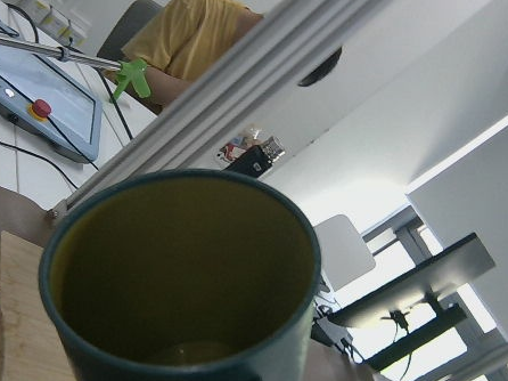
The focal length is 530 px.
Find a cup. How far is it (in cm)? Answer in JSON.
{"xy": [178, 277], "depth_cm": 18.5}
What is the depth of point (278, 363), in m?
0.121
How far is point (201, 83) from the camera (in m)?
0.519
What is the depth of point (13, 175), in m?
0.736
